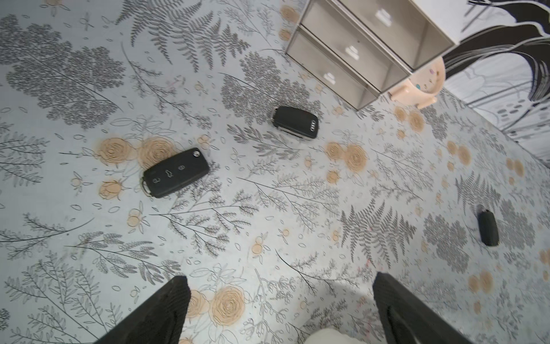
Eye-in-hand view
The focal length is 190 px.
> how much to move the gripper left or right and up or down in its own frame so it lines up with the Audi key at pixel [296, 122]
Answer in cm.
It's 2.6 cm to the right and 2.6 cm up.
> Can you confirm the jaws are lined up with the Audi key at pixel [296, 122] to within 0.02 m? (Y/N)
N.
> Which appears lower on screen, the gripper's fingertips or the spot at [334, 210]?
In the shot, the gripper's fingertips appear lower than the spot at [334, 210].
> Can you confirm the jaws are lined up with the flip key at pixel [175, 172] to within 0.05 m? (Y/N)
N.
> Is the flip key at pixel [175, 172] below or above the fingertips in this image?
The flip key at pixel [175, 172] appears above the fingertips in the image.
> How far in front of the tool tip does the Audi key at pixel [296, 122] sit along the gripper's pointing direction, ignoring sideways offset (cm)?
20.6 cm in the pointing direction.
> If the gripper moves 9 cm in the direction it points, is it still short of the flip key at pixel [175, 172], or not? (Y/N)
Y.
